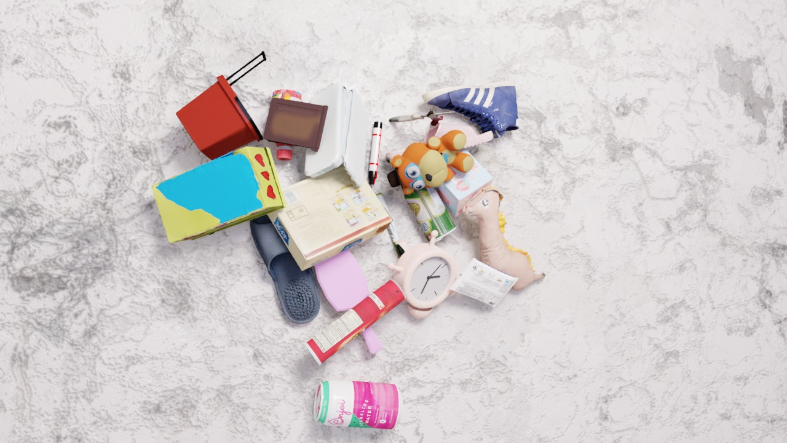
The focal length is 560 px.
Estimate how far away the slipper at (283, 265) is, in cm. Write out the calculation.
Edges: (266, 215), (310, 321)
Actual size parallel to the image plane: about 22.7 cm
Size in pixels = sqrt((310 - 266)^2 + (321 - 215)^2) = 115 px
Distance = focal length * actual size / size in pixels = 560 * 22.7 / 115 = 110.5 cm
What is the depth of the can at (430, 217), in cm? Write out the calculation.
Edges: (418, 190), (444, 237)
Actual size parallel to the image plane: about 11.6 cm
Size in pixels = sqrt((444 - 418)^2 + (237 - 190)^2) = 54 px
Distance = focal length * actual size / size in pixels = 560 * 11.6 / 54 = 120.3 cm
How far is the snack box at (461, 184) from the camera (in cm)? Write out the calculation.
Edges: (444, 203), (482, 165)
Actual size parallel to the image plane: about 11.5 cm
Size in pixels = sqrt((482 - 444)^2 + (203 - 165)^2) = 54 px
Distance = focal length * actual size / size in pixels = 560 * 11.5 / 54 = 119.3 cm
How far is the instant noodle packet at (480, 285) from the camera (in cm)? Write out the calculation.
Edges: (461, 273), (506, 294)
Actual size parallel to the image plane: about 10.6 cm
Size in pixels = sqrt((506 - 461)^2 + (294 - 273)^2) = 50 px
Distance = focal length * actual size / size in pixels = 560 * 10.6 / 50 = 118.7 cm
